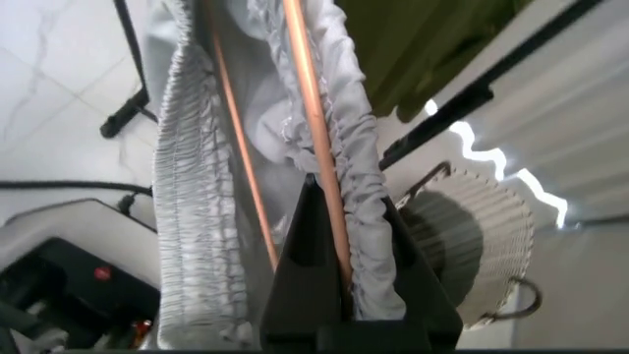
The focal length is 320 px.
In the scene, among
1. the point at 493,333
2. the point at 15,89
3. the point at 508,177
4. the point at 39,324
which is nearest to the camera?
the point at 39,324

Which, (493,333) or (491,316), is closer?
(491,316)

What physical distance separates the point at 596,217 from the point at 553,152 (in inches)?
14.91

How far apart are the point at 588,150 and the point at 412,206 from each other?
757 millimetres

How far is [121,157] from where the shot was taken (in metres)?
0.992

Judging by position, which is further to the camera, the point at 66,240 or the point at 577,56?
the point at 577,56

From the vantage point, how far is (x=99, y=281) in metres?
0.669

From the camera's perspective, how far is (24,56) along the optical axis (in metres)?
1.001

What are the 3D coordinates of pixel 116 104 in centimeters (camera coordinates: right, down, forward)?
(-64.9, -23.7, 103.9)

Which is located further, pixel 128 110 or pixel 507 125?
pixel 507 125

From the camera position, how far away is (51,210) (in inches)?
27.03

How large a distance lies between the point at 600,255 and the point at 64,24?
205.4 cm

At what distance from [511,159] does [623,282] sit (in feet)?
1.938

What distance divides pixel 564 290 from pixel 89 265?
4.907 feet

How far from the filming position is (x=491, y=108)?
1296 millimetres

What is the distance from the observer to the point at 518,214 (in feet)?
2.795

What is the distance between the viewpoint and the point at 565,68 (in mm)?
1011

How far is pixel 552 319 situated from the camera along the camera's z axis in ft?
3.676

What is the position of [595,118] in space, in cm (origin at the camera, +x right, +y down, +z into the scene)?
(96.8, -19.9, 107.3)

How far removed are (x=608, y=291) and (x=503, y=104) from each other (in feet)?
2.410

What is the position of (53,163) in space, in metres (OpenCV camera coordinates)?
(-0.769, -0.038, 0.929)

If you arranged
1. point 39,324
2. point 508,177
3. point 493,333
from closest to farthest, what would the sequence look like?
point 39,324, point 493,333, point 508,177

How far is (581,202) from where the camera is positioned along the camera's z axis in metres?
1.394
